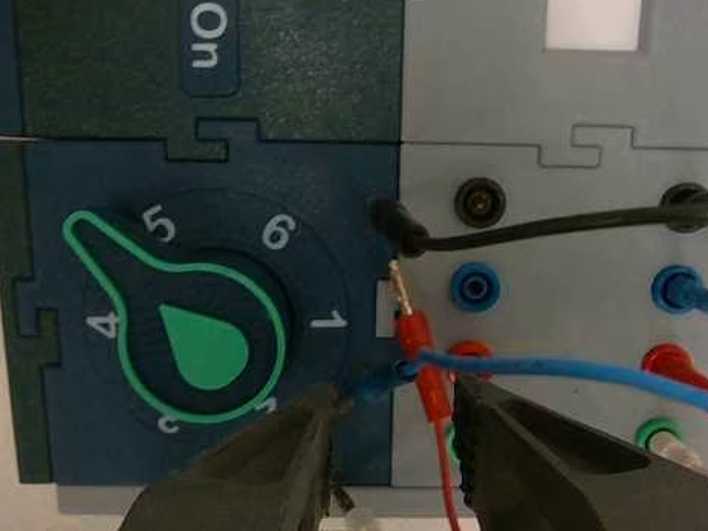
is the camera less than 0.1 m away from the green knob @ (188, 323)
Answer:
No.
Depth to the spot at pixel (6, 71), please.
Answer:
0.17 m.
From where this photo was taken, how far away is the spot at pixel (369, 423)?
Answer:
0.19 m.
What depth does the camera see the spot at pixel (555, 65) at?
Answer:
0.17 m.
